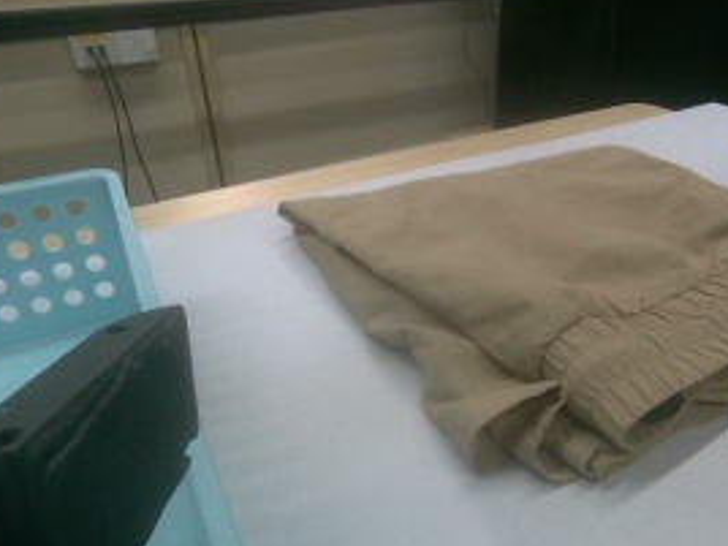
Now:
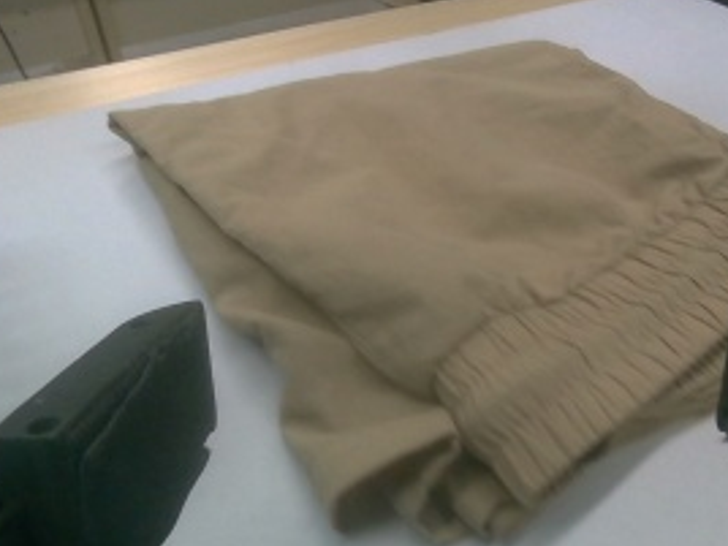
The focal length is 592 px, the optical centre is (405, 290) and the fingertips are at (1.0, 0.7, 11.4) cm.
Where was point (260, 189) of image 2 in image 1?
[398, 246]
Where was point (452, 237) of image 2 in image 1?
[547, 277]
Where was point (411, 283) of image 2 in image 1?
[523, 292]
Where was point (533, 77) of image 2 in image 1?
[604, 171]
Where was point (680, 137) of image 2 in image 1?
out of view
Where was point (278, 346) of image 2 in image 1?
[422, 345]
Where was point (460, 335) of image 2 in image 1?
[561, 327]
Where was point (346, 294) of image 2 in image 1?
[474, 305]
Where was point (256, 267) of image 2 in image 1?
[400, 298]
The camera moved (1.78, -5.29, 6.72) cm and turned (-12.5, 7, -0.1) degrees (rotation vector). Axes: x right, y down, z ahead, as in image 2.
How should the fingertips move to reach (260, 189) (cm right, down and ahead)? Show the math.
In image 1: (398, 246)
Lens distortion: small
Corrected for the turn = (398, 246) rotated by (12.5, -7, 0.1) degrees = (323, 111)
Shift in y = 111 - 189 = -78 px
Pixels from centre = 111 - 290 = -179 px
Depth = (focal length * move down - pixels from centre * move ahead) / shift = (592 * (-5.29) - (-179) * 6.72) / (-78) = (-3131.68 - (-1202.88)) / (-78) = -1928.8 / (-78) = 24.7 cm
Right of the camera = (x - centre x) * depth / focal length = (260 - 405) * 24.7 / 592 = -6.0 cm
Down from the camera = (y - centre y) * depth / focal length = (189 - 290) * 24.7 / 592 = -4.2 cm
From the fingertips = (right, down, depth) - fingertips = (-6.0, -4.2, 24.7) - (1.0, 0.7, 11.4) = (-7.0, -4.9, 13.3) cm
Between the fingers? no
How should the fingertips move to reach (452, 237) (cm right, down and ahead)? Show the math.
In image 1: (547, 277)
Lens distortion: small
Corrected for the turn = (547, 277) rotated by (12.5, -7, 0.1) degrees = (475, 147)
Shift in y = 147 - 237 = -90 px
Pixels from centre = 147 - 290 = -143 px
Depth = (focal length * move down - pixels from centre * move ahead) / shift = (592 * (-5.29) - (-143) * 6.72) / (-90) = (-3131.68 - (-960.96)) / (-90) = -2170.72 / (-90) = 24.1 cm
Right of the camera = (x - centre x) * depth / focal length = (452 - 405) * 24.1 / 592 = 1.9 cm
Down from the camera = (y - centre y) * depth / focal length = (237 - 290) * 24.1 / 592 = -2.2 cm
From the fingertips = (right, down, depth) - fingertips = (1.9, -2.2, 24.1) - (1.0, 0.7, 11.4) = (0.9, -2.9, 12.7) cm
Between the fingers? no
